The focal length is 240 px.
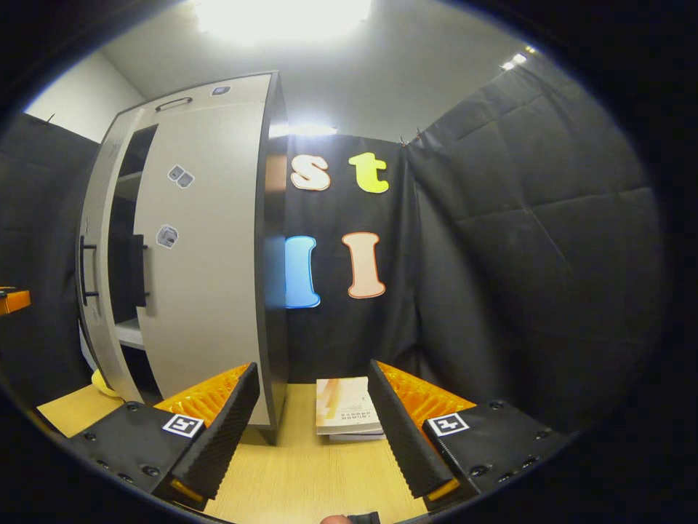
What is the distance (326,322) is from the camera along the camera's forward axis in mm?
893

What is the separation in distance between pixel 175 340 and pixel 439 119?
4.366 feet

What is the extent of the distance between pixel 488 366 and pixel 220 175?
94.4 centimetres

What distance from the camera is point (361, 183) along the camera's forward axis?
1056mm

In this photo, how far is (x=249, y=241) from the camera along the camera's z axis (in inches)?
14.53

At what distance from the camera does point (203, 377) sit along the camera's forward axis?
0.340 m

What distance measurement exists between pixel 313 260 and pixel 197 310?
58.9 centimetres

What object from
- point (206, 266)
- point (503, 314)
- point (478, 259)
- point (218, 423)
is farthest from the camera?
point (478, 259)

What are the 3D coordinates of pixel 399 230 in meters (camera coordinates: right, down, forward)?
(0.244, -0.170, 1.081)

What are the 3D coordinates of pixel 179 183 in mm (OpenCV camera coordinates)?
(-312, -174, 326)

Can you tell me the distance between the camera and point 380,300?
38.96 inches

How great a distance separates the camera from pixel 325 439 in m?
0.467

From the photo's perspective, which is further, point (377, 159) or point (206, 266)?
point (377, 159)

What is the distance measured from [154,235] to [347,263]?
0.737 m

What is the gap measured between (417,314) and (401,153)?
3.182 feet

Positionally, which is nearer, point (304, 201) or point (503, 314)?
point (503, 314)

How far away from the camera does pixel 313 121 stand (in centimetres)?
115.2

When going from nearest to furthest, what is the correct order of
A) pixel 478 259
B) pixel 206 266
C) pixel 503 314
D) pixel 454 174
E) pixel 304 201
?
pixel 206 266 < pixel 503 314 < pixel 478 259 < pixel 454 174 < pixel 304 201

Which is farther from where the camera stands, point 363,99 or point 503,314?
point 363,99

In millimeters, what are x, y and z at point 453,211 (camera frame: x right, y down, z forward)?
(418, -223, 832)

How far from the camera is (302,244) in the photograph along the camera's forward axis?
2.746ft

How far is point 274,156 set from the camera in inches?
17.87

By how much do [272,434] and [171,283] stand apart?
502 mm
